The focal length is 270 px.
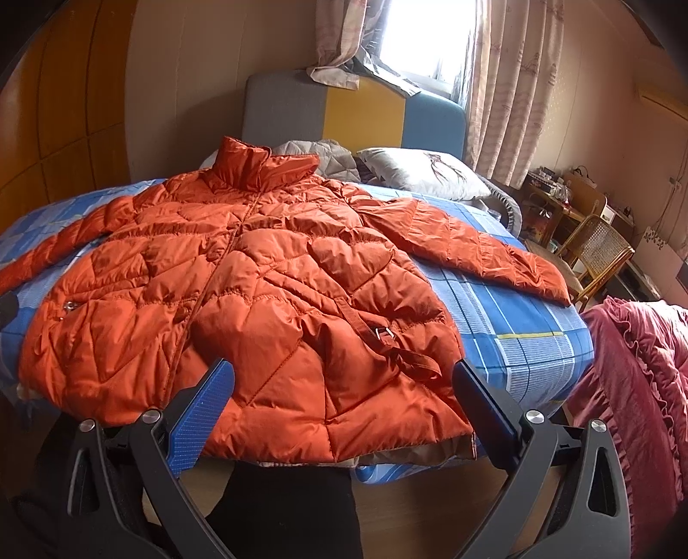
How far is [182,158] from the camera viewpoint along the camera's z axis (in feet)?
4.233

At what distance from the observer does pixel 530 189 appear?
1.377m

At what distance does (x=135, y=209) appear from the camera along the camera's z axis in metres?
0.373

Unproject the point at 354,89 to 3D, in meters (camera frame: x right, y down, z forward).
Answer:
(0.052, -0.912, 0.980)

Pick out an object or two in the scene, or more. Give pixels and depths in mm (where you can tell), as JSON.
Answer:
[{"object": "orange quilted puffer jacket", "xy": [257, 275], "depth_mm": 236}, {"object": "pillow", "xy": [425, 172], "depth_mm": 864}, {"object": "blue checked sheet", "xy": [516, 335], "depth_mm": 281}, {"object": "dark red ruffled blanket", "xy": [645, 378]}, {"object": "wicker chair", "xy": [602, 254]}]

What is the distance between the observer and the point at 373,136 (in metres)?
1.098

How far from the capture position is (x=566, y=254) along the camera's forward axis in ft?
3.493

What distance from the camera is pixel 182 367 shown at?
6.69 inches

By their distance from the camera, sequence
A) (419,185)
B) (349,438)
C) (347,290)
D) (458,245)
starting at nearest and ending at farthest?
(349,438), (347,290), (458,245), (419,185)

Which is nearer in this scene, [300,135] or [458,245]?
[458,245]

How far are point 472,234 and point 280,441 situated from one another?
0.441m

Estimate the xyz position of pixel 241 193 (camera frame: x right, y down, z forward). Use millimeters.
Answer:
(-194, -179, 461)

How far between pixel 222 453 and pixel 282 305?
0.412ft

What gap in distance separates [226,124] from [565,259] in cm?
204.5

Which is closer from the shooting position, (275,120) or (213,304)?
(213,304)

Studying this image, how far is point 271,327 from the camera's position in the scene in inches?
7.26

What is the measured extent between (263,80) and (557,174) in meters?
2.221

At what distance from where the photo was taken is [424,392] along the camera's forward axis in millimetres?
180
